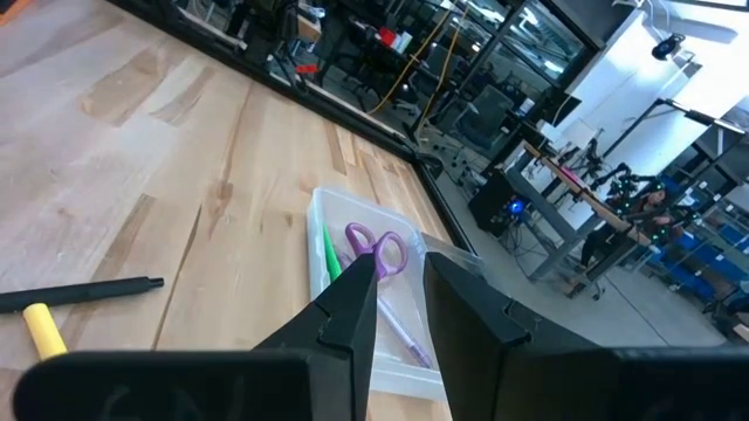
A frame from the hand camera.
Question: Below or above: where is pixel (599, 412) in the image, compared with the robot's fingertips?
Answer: Pixel (599, 412) appears below the robot's fingertips in the image.

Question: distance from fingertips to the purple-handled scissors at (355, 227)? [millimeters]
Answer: 309mm, roughly.

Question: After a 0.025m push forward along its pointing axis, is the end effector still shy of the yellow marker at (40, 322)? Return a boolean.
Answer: True

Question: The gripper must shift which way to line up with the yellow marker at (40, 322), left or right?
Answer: It's left for the yellow marker at (40, 322).

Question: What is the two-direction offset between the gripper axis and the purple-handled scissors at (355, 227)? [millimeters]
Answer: Go 29mm to the left and 108mm down.

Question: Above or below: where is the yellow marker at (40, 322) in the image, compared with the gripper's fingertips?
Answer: In the image, the yellow marker at (40, 322) is below the gripper's fingertips.

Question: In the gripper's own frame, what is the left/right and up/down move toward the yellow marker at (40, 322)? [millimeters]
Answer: You'd move 173mm to the left and 61mm down.

